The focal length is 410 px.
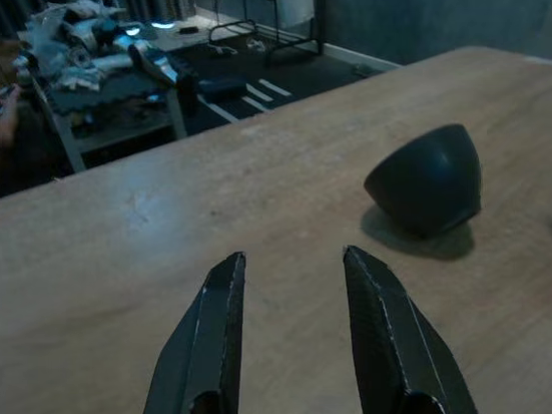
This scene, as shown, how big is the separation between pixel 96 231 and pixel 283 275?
0.194 metres

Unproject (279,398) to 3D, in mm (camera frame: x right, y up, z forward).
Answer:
(2, -112, 239)

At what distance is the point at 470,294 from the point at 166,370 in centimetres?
27.5

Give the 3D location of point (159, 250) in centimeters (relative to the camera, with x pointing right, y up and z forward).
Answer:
(-10.4, -3.8, 36.2)

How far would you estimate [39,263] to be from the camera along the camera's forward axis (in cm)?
35.9

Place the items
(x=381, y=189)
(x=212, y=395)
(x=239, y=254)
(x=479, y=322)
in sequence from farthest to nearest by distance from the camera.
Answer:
(x=381, y=189)
(x=479, y=322)
(x=239, y=254)
(x=212, y=395)

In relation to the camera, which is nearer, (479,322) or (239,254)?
(239,254)

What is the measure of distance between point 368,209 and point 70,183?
13.16 inches

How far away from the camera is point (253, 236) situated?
14.48 inches

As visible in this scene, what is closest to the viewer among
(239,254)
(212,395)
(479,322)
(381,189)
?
(212,395)

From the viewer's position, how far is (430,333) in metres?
0.077

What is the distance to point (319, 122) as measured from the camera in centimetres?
54.6

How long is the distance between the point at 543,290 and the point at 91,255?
0.361m

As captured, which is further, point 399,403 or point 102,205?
point 102,205

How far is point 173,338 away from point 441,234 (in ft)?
1.032

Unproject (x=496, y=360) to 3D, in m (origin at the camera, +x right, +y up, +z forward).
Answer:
(0.132, -0.092, 0.249)

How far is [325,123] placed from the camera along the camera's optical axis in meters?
0.542

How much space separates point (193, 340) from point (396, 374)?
0.117 ft

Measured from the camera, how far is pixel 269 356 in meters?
0.266

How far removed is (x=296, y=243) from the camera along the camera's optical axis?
14.01 inches

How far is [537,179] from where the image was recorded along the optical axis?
40.4 cm

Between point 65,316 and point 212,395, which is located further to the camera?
point 65,316

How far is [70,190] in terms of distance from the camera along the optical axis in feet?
1.485
